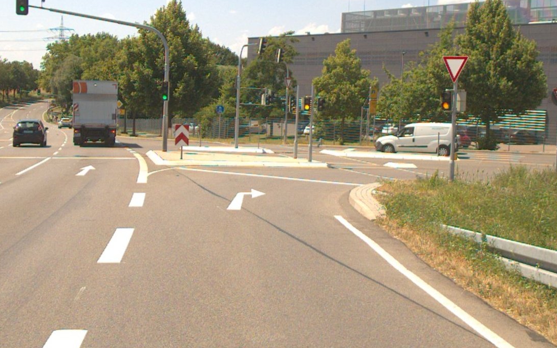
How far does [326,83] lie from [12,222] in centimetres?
5057

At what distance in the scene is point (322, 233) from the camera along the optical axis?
11.8m

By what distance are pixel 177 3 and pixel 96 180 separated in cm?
5159

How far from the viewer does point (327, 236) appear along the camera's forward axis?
11.4m

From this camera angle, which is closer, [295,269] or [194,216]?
[295,269]

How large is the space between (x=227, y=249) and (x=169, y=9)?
62.8m

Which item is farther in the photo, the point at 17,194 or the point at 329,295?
the point at 17,194

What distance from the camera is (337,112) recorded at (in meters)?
61.5

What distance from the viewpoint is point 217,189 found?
63.4 feet

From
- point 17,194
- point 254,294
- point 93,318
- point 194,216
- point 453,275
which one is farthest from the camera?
point 17,194

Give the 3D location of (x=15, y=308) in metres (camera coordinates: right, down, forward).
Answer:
(-2.15, 1.05, 6.71)

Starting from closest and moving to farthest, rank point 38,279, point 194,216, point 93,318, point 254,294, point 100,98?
point 93,318 → point 254,294 → point 38,279 → point 194,216 → point 100,98

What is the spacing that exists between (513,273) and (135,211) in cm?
746

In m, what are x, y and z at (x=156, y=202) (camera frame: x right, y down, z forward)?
(-2.32, 0.51, 15.62)

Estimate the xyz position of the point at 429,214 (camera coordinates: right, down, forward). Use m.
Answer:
(2.14, 0.54, 11.93)

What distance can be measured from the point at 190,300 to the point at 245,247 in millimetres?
3034

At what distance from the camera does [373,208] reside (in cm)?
1443

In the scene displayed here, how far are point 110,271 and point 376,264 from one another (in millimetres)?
2915

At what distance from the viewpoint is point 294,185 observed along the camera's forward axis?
21.0m

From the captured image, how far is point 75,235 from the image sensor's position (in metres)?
10.9

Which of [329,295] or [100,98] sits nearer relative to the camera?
[329,295]

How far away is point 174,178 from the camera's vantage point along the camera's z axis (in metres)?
22.3

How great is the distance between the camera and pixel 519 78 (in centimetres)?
5418
